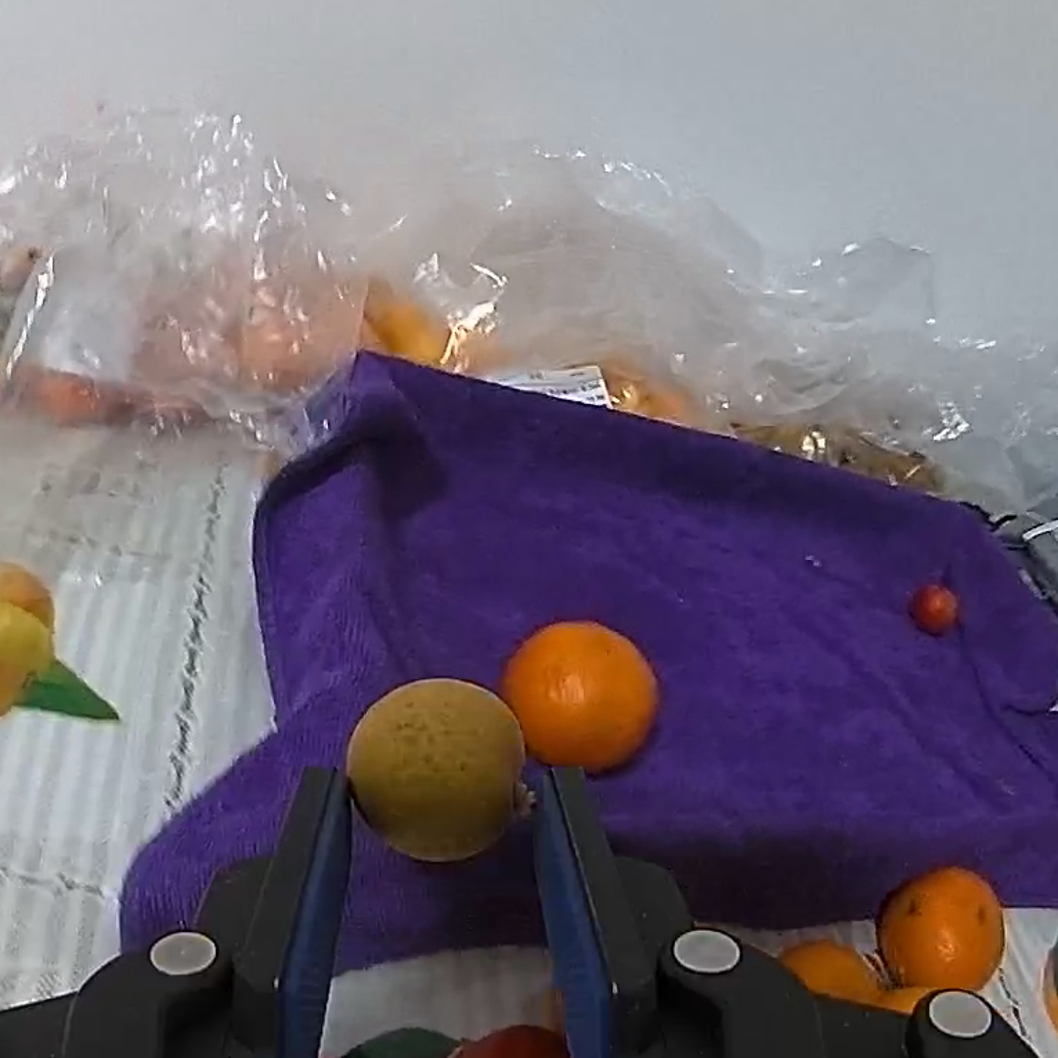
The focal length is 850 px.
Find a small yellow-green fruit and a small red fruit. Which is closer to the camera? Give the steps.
Small yellow-green fruit: at (434, 761), depth: about 11.7 cm
Small red fruit: at (934, 610), depth: about 33.7 cm
Depths: 11.7 < 33.7
Closer to the camera: small yellow-green fruit
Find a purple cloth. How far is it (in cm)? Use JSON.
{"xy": [826, 754], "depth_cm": 26.5}
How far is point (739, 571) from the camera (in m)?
0.339
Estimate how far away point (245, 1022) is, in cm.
7.2
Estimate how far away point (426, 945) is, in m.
0.181
